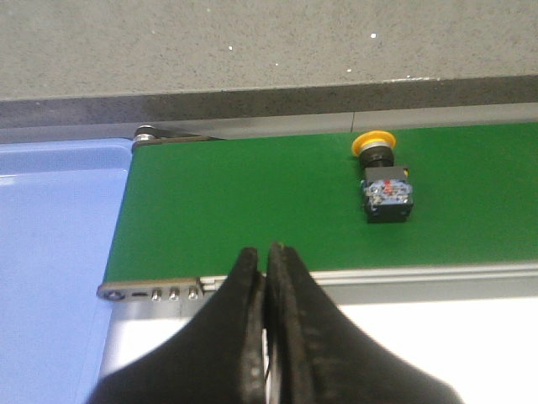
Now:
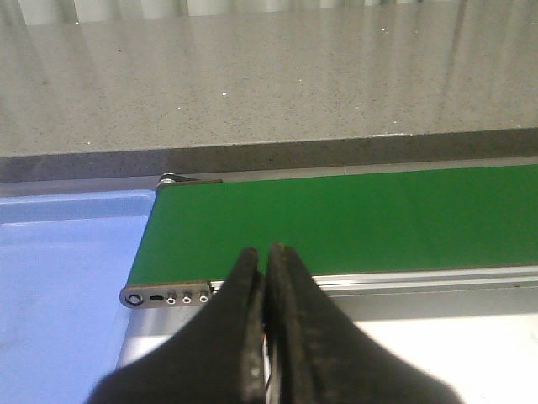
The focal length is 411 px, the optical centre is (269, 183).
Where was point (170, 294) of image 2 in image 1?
[154, 291]
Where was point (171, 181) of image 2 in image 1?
[149, 137]
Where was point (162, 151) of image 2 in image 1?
[136, 98]
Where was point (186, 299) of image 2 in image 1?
[173, 297]
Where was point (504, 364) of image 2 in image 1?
[518, 358]
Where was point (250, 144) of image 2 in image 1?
[242, 90]
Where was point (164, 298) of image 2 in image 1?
[148, 295]
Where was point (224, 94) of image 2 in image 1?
[209, 11]
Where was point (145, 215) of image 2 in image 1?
[122, 168]
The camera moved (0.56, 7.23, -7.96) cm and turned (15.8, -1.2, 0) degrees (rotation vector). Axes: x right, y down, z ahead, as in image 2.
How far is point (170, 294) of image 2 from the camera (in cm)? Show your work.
Match in image 1: (154, 291)
Lens distortion: small
Without the rotation = (154, 291) rotated by (-15.8, 1.2, 0) degrees = (150, 424)
Disparity in y = 424 − 294 = 130 px
Pixels from centre = 424 − 183 = 241 px
Depth = (focal length × move down − pixels from centre × move ahead) / disparity = (411 × 7.23 − 241 × (-7.96)) / 130 = (2971.53 − (-1918.36)) / 130 = 4889.89 / 130 = 37.6 cm
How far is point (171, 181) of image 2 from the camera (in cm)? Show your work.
Match in image 1: (149, 137)
Lens distortion: small
Without the rotation = (149, 137) rotated by (-15.8, 1.2, 0) degrees = (157, 251)
Disparity in y = 251 − 181 = 70 px
Pixels from centre = 251 − 183 = 68 px
Depth = (focal length × move down − pixels from centre × move ahead) / disparity = (411 × 7.23 − 68 × (-7.96)) / 70 = (2971.53 − (-541.28)) / 70 = 3512.81 / 70 = 50.2 cm
